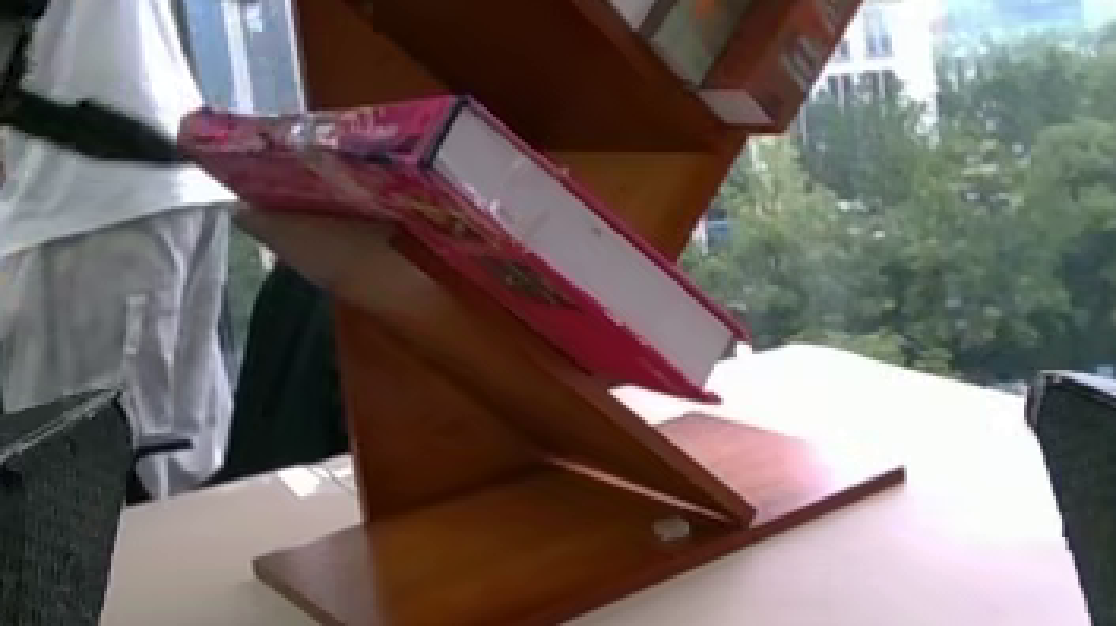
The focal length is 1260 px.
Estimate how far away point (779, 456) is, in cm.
61.1
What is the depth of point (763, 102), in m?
0.499
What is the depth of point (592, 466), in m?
0.631
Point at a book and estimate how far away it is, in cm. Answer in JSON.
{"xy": [485, 207], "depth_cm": 39.3}
